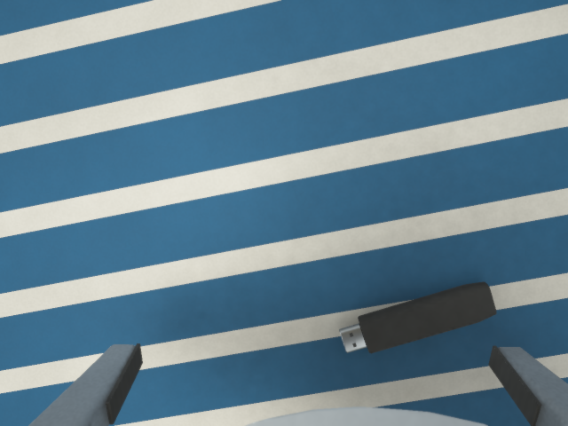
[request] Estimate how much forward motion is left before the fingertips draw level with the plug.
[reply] 1.7 centimeters.
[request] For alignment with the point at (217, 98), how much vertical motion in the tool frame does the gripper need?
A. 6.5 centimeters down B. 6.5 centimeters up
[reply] B
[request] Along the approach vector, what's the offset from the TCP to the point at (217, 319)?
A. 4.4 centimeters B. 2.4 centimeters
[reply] B
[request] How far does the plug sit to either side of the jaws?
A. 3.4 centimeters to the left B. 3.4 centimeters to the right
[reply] B
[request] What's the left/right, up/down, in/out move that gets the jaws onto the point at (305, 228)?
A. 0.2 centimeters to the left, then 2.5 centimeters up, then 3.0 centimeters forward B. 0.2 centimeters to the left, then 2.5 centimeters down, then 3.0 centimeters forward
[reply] A
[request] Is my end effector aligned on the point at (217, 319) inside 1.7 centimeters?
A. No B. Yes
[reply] A
